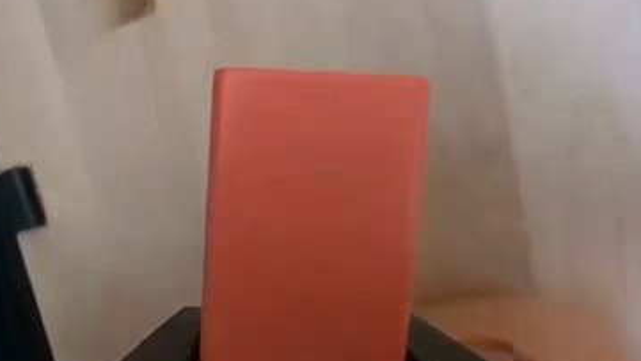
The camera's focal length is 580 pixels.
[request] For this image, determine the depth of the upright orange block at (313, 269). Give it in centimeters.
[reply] Estimated at 8.1 cm.
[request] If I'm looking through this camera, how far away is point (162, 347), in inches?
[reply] It's roughly 3.2 in from the lens.
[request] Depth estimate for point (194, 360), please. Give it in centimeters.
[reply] About 8.0 cm.
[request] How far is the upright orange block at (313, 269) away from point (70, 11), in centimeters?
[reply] About 16.0 cm, straight-line.
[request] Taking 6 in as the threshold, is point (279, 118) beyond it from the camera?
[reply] Nope.
